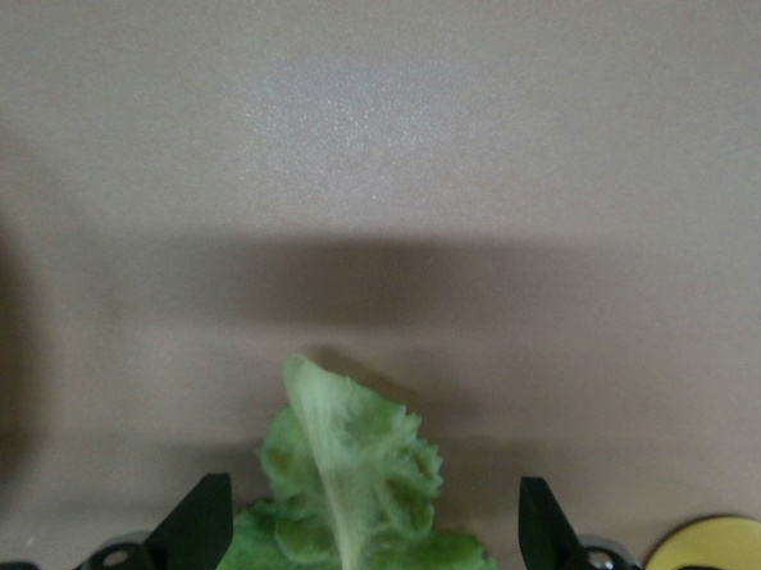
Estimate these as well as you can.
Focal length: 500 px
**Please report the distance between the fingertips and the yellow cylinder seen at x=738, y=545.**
Around 13.6 centimetres to the yellow cylinder seen at x=738, y=545.

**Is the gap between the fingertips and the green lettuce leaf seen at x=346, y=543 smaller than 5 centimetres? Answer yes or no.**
yes

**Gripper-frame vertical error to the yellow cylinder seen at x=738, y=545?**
In the gripper frame, the vertical correction needed to align with the yellow cylinder seen at x=738, y=545 is 3.0 centimetres down.

